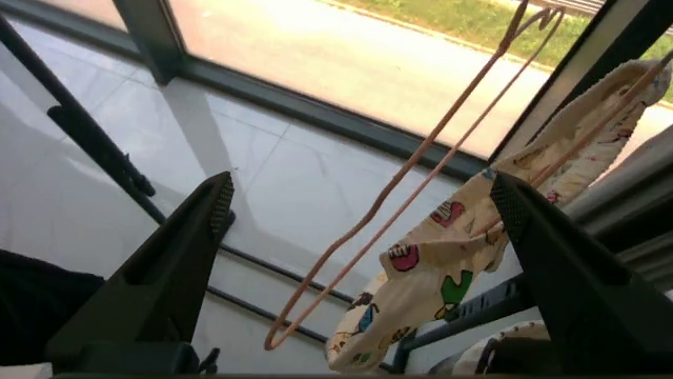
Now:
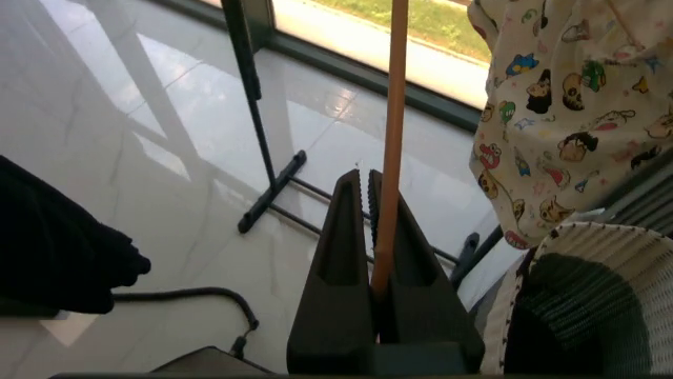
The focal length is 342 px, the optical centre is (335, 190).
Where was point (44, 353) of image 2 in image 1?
out of view
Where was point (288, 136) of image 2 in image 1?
hidden
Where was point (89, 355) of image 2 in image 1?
out of view
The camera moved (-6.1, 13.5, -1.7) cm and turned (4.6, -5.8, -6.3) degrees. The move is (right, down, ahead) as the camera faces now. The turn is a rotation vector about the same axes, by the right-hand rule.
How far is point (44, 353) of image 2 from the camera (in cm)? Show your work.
Same point in image 1: out of view, so can't triangulate
Depth by eye ≈ 100.9 cm
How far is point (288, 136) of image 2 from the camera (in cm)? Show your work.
Same point in image 1: hidden, so can't triangulate
Depth by eye ≈ 150.7 cm
